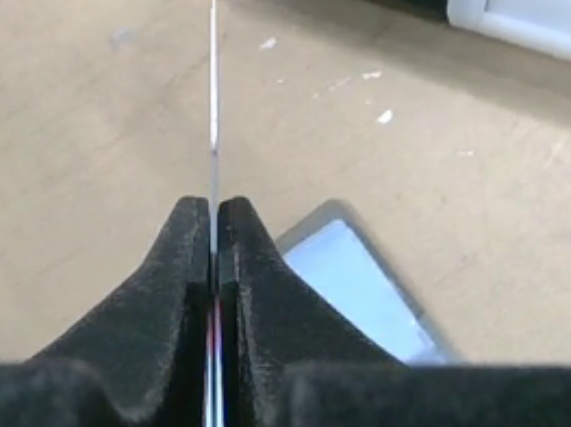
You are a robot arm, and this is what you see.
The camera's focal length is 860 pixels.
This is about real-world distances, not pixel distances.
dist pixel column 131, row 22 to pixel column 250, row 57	7.6 centimetres
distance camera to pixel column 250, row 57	38.8 centimetres
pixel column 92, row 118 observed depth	40.5 centimetres
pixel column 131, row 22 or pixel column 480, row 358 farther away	Pixel column 131, row 22
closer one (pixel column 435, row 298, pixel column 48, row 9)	Pixel column 435, row 298
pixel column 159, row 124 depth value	38.9 centimetres
